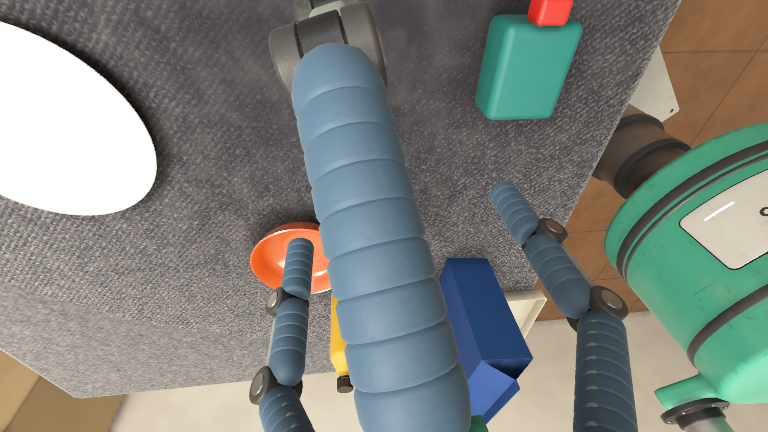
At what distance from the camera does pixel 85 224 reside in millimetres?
521

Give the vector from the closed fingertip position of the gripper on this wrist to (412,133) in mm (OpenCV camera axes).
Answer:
(41, -96, 305)

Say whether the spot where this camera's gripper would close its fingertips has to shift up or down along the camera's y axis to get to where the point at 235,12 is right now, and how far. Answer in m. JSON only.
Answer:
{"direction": "up", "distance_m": 0.199}

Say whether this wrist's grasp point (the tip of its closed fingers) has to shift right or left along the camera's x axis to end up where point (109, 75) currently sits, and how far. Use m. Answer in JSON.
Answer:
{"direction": "left", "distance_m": 0.323}

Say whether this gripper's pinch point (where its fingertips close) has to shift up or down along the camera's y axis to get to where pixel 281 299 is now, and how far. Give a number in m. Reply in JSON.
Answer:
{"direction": "down", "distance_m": 0.066}

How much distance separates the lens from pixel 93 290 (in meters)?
0.622

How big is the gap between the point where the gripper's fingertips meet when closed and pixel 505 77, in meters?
0.283

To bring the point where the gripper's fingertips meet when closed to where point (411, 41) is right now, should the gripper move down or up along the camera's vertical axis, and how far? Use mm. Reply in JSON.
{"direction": "up", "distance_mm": 187}

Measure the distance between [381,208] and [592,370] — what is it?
104 mm

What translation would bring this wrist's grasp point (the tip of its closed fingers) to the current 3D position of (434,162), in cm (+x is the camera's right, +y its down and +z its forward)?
(7.9, -6.0, 34.3)

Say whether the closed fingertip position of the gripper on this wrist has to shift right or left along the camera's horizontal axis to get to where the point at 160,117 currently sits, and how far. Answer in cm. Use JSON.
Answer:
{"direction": "left", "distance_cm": 28.9}

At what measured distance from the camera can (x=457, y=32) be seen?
0.398m

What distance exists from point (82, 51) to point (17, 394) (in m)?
1.827

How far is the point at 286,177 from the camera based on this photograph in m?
0.505

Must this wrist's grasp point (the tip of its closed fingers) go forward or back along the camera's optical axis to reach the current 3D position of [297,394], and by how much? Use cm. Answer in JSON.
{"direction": "back", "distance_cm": 3.2}

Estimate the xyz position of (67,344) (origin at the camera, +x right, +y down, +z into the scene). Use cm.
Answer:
(-69.8, 28.4, 72.5)

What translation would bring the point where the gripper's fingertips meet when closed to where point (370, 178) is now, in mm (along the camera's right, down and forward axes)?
(-2, 19, -129)

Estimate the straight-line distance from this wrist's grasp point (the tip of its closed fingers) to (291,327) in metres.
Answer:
0.090

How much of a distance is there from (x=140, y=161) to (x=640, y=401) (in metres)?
2.700

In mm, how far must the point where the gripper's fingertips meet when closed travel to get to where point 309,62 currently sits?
125
